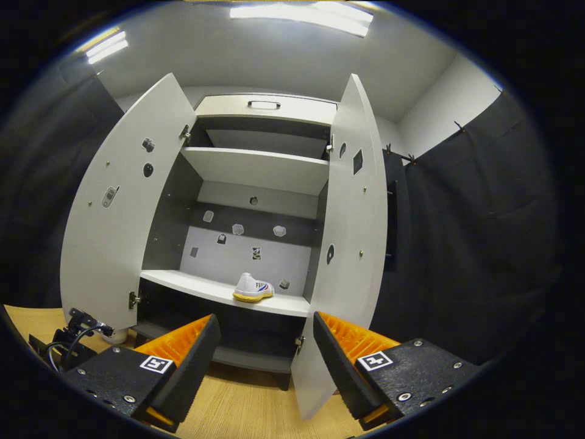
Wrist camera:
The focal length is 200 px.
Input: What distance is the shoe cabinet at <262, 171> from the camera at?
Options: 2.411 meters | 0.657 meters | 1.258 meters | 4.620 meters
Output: 0.657 meters
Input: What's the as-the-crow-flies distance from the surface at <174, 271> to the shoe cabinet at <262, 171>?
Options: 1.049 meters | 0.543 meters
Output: 0.543 meters
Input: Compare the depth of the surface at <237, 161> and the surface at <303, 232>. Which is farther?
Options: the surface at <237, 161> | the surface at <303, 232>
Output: the surface at <303, 232>
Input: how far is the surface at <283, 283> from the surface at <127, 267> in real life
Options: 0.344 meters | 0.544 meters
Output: 0.544 meters
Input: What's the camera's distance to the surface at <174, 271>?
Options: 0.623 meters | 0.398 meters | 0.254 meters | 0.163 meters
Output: 0.623 meters
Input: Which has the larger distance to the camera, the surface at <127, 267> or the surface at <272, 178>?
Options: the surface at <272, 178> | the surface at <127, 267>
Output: the surface at <272, 178>
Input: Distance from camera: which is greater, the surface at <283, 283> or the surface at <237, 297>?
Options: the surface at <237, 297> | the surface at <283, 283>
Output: the surface at <283, 283>
